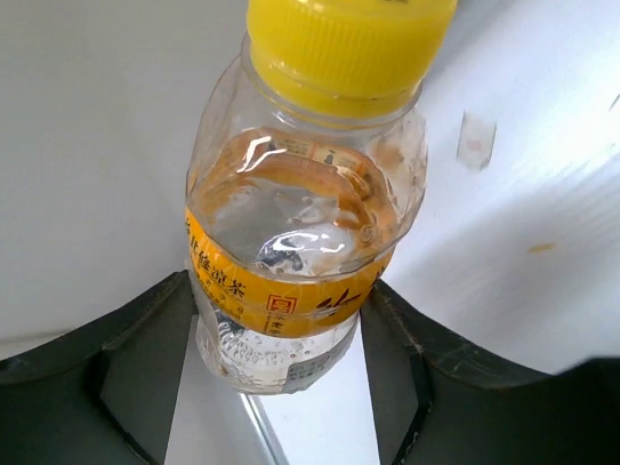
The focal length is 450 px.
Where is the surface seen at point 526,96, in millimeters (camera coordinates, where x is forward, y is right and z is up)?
(254, 121, 76)

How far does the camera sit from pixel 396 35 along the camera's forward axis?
2.84 inches

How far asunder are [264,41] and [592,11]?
0.233 meters

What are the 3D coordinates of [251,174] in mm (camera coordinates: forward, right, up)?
(97, -13, 13)

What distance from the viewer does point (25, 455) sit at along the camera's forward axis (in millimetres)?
59

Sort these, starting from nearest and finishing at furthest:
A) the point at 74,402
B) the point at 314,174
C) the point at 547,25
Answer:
the point at 74,402
the point at 314,174
the point at 547,25

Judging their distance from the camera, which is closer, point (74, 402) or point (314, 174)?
point (74, 402)

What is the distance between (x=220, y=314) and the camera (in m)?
0.120

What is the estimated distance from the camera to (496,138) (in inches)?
10.39

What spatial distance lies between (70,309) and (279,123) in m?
0.347

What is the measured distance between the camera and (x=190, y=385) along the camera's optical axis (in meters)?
0.451

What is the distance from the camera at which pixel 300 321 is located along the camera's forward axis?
112 millimetres

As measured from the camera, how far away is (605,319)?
0.752 ft

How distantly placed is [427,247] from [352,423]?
142mm

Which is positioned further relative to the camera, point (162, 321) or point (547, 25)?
point (547, 25)

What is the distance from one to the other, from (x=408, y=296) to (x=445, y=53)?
15.7 cm

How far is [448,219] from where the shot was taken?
281 millimetres
